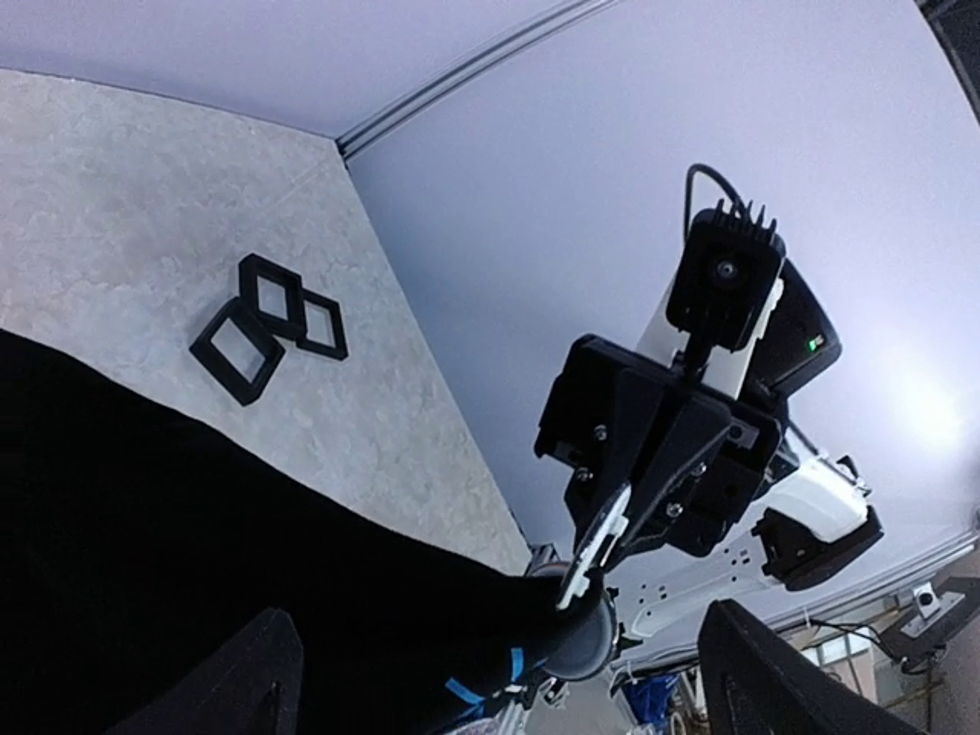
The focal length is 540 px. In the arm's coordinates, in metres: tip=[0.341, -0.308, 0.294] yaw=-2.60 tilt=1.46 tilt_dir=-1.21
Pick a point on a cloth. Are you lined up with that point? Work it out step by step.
Cloth: pixel (150, 535)
Spot straight below the gripper: (47, 680)
Gap right in the picture ≈ 0.014 m
Gap up in the picture ≈ 0.107 m
Picture right, in the arm's axes = (cos(yaw), sin(yaw)) = (cos(-2.60), sin(-2.60)) = (-0.857, -0.516)
Picture up, in the arm's axes = (-sin(yaw), cos(yaw)) = (0.516, -0.857)
Move = gap right × picture right + gap up × picture up = 0.014 × (-0.857, -0.516) + 0.107 × (0.516, -0.857) = (0.043, -0.099) m
New position = tip + move = (0.341, -0.308) + (0.043, -0.099) = (0.384, -0.407) m
Distance to move = √(0.043² + (-0.099)²) = 0.108 m
Lined up (within 0.02 m)? 0.108 ≥ 0.02, so no
